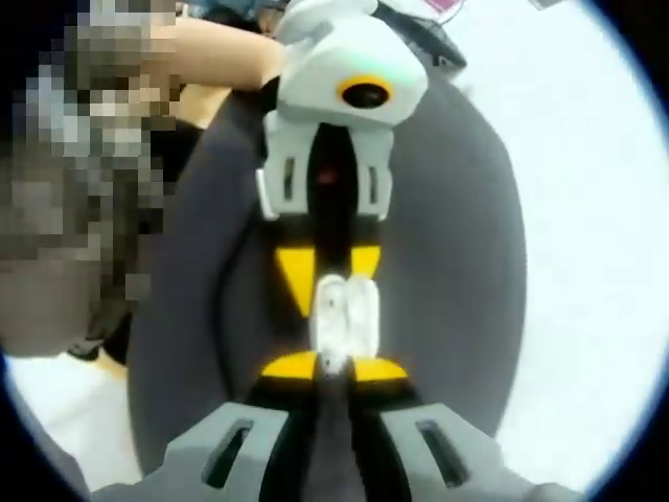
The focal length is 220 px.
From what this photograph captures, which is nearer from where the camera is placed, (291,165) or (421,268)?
(291,165)

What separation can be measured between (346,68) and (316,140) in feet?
0.205

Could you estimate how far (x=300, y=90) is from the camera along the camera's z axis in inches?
3.22

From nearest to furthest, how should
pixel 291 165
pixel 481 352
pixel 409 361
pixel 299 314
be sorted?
1. pixel 291 165
2. pixel 299 314
3. pixel 409 361
4. pixel 481 352

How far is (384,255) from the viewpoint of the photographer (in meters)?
0.203

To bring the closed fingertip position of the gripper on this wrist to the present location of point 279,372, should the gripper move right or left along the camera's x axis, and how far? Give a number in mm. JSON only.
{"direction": "left", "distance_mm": 35}

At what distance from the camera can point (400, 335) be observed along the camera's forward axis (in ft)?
0.652

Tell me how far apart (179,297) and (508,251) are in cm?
52.3

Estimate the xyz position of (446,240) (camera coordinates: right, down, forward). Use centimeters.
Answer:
(13.9, -1.6, 25.2)

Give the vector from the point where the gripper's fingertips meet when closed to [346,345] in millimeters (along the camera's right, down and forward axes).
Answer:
(-4, 3, 4)

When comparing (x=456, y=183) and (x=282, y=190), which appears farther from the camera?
(x=456, y=183)

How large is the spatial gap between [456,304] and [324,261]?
0.196 metres

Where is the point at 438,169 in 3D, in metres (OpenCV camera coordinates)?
(0.144, -0.116, 0.271)

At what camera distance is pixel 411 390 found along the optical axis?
2.68 inches

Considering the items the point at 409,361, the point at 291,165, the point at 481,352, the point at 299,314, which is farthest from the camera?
the point at 481,352

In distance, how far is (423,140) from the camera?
27.0 centimetres

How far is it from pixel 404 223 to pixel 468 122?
1.325ft

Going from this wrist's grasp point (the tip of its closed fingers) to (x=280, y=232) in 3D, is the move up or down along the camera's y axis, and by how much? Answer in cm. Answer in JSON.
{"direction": "up", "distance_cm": 6.7}

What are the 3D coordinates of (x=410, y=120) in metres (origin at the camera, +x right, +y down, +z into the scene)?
(0.108, -0.191, 0.266)

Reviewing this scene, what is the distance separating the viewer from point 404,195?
229mm

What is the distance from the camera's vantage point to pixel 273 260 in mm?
159

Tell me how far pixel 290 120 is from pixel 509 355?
53.7cm

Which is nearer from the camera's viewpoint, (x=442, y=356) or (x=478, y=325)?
(x=442, y=356)

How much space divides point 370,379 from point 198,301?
0.400ft

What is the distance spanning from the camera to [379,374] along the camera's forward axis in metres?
0.083

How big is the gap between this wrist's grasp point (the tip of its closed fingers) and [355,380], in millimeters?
46

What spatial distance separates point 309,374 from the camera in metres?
0.083
